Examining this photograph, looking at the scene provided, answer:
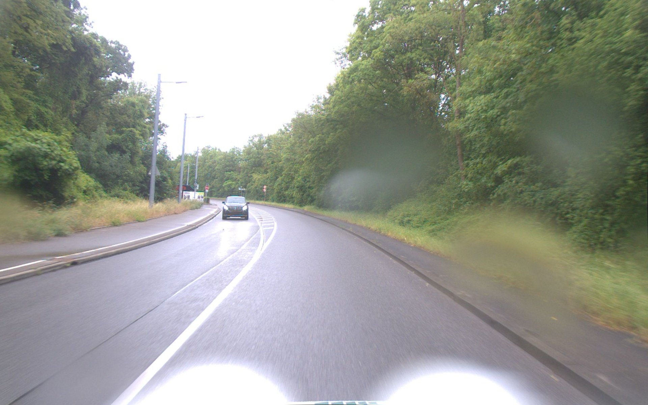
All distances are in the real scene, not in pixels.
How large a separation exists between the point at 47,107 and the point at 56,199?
14745 mm

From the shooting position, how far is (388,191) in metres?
42.0

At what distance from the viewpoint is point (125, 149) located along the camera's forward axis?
4665 centimetres

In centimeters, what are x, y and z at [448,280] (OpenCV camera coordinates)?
(219, 143, 1005)

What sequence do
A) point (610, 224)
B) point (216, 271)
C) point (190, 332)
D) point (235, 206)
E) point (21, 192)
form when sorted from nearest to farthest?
point (190, 332) < point (216, 271) < point (610, 224) < point (21, 192) < point (235, 206)

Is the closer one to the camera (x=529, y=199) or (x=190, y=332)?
(x=190, y=332)

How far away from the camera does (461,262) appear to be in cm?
1331

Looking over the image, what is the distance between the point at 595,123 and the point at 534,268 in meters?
5.27

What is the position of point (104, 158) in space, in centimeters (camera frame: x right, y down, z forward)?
(-1816, -317, 4406)

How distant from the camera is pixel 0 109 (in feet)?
81.7

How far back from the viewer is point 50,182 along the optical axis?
21363 millimetres

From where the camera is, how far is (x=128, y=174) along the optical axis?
148ft

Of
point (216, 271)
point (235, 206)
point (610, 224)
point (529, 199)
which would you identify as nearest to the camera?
point (216, 271)

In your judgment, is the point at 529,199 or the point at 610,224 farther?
the point at 529,199

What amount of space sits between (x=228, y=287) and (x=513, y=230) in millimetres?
12348

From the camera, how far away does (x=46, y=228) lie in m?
16.2

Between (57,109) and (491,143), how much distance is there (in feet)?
103

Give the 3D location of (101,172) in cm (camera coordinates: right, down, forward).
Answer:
(-1834, -201, 4383)

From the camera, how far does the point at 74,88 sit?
122 feet

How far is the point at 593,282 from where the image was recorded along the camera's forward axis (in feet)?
24.0

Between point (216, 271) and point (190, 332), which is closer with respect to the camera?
point (190, 332)

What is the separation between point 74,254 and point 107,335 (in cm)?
786

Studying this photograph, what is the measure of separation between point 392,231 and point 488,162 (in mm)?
4939
